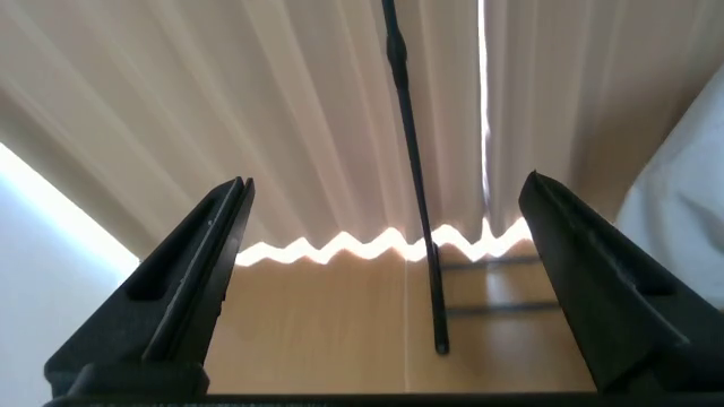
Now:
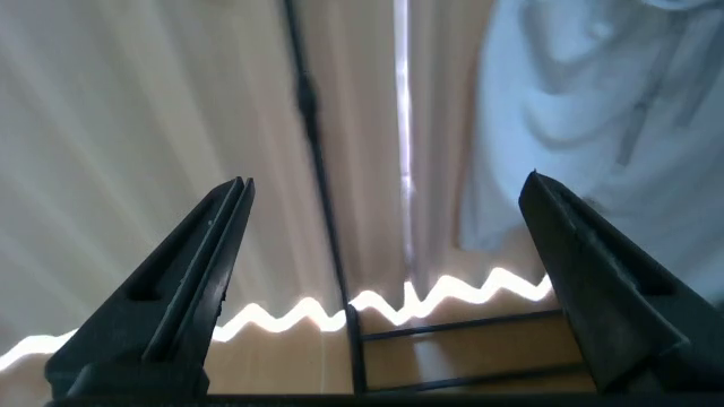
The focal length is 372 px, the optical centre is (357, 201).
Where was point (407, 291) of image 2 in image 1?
[484, 227]
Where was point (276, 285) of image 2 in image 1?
[366, 217]
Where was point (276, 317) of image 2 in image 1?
[364, 242]
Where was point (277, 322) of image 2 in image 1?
[365, 247]
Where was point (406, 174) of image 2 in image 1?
[484, 115]
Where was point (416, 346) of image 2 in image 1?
[492, 275]
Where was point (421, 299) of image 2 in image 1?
[496, 236]
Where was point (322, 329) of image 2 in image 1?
[406, 258]
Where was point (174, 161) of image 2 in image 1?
[285, 108]
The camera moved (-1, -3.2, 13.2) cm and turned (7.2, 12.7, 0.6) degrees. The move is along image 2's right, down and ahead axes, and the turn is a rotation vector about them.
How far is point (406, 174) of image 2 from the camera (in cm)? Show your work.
Match in image 1: (484, 115)
Lens distortion: small
Corrected for the turn = (484, 115) rotated by (-7.2, -12.7, -0.6) degrees = (395, 165)
Parallax in x = 395 - 406 = -11 px
Pixels from centre = 395 - 357 = 38 px
Depth = (focal length * move right - pixels from centre * move ahead) / parallax = (372 * (-1) - 38 * 13.2) / (-11) = (-372 - 501.6) / (-11) = -873.6 / (-11) = 79.4 cm
